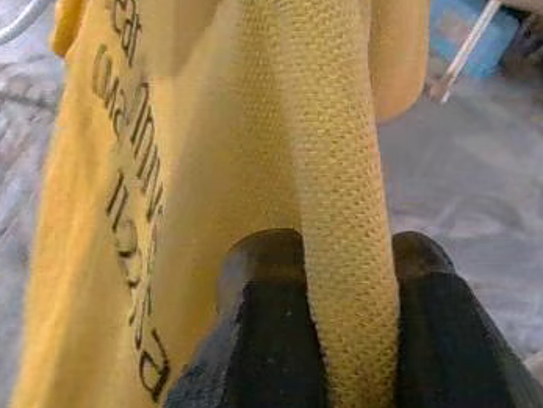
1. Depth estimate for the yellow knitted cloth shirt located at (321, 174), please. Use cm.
Depth: 7.0cm.
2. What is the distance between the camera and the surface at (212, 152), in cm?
11.0cm or so.
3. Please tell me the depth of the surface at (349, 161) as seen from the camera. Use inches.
2.8in.
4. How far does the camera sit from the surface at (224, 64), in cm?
I'd say 9.9cm.
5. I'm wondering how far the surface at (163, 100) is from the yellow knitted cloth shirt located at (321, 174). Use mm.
~111mm
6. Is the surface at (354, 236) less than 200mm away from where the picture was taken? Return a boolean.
True
